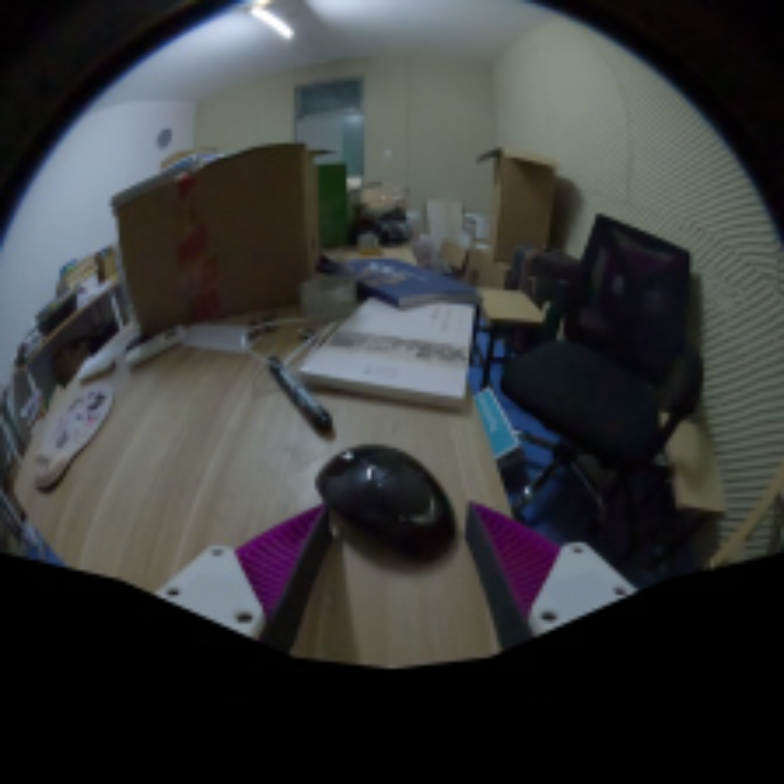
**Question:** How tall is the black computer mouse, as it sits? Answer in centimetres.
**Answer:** ~3.4 cm

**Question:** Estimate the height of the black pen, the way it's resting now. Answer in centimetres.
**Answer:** ~1.7 cm

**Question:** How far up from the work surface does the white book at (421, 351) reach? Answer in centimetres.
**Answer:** ~1.9 cm

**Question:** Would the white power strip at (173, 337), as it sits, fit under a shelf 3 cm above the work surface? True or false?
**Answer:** True

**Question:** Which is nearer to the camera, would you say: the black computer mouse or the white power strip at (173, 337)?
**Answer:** The black computer mouse

